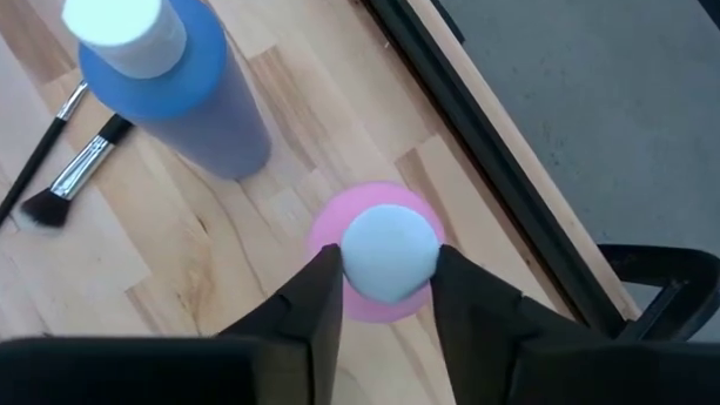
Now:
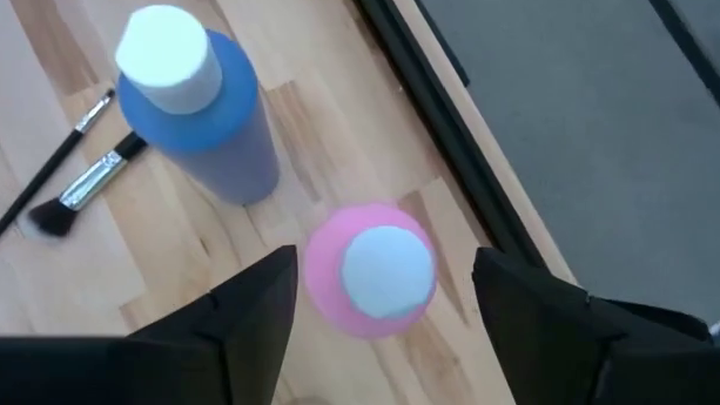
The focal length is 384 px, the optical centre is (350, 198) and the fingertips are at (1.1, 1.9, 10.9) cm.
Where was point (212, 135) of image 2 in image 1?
[184, 101]
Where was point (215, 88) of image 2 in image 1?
[180, 46]
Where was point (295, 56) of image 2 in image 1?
[275, 20]
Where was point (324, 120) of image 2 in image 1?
[311, 84]
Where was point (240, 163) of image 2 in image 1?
[223, 131]
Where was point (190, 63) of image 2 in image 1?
[146, 17]
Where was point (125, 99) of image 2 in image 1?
[85, 68]
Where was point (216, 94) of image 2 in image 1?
[182, 53]
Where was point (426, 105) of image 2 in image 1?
[417, 60]
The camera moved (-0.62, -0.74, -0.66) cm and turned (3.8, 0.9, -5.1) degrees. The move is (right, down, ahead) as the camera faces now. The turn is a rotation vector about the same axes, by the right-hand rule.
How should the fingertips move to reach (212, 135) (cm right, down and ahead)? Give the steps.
In image 1: (184, 101)
Lens distortion: small
Without the rotation = (184, 101) rotated by (-3.8, -0.9, 5.1) degrees = (188, 113)
Parallax in x = 188 − 212 = -24 px
Pixels from centre = 188 − 350 = -162 px
Depth = (focal length × move right − pixels from centre × move ahead) / parallax = (384 × (-0.62) − (-162) × (-0.66)) / (-24) = (-238.08 − 106.92) / (-24) = -345 / (-24) = 14.4 cm
Right of the camera = (x − centre x) × depth / focal length = (212 − 350) × 14.4 / 384 = -5.2 cm
Down from the camera = (y − centre y) × depth / focal length = (135 − 198) × 14.4 / 384 = -2.4 cm
From the fingertips = (right, down, depth) − fingertips = (-5.2, -2.4, 14.4) − (1.1, 1.9, 10.9) = (-6.3, -4.3, 3.5) cm
Between the fingers? no
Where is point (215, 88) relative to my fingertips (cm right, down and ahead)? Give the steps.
In image 1: (180, 46)
Lens distortion: small
Without the rotation = (180, 46) rotated by (-3.8, -0.9, 5.1) degrees = (190, 59)
Parallax in y = 59 − 88 = -29 px
Pixels from centre = 59 − 198 = -139 px
Depth = (focal length × move down − pixels from centre × move ahead) / parallax = (384 × (-0.74) − (-139) × (-0.66)) / (-29) = (-284.16 − 91.74) / (-29) = -375.9 / (-29) = 13.0 cm
Right of the camera = (x − centre x) × depth / focal length = (215 − 350) × 13.0 / 384 = -4.6 cm
Down from the camera = (y − centre y) × depth / focal length = (88 − 198) × 13.0 / 384 = -3.7 cm
From the fingertips = (right, down, depth) − fingertips = (-4.6, -3.7, 13.0) − (1.1, 1.9, 10.9) = (-5.7, -5.6, 2.1) cm
Between the fingers? no
